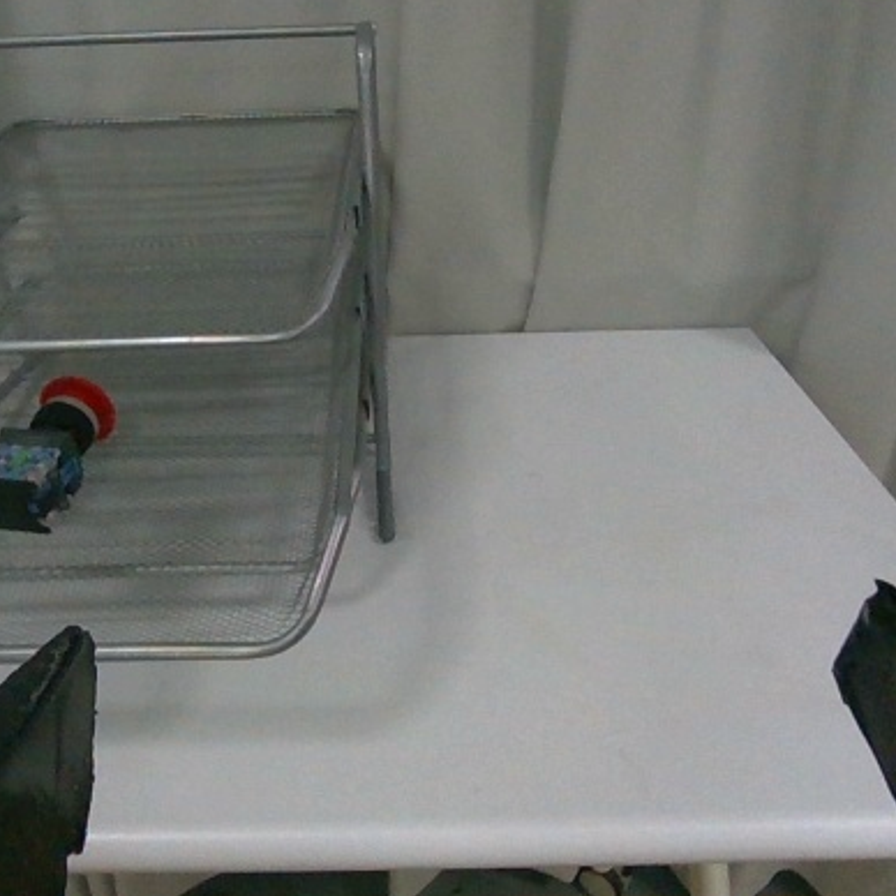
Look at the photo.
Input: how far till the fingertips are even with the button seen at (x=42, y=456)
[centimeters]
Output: 26.3 centimeters
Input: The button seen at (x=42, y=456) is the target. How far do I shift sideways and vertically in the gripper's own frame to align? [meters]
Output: 0.148 meters left, 0.142 meters down
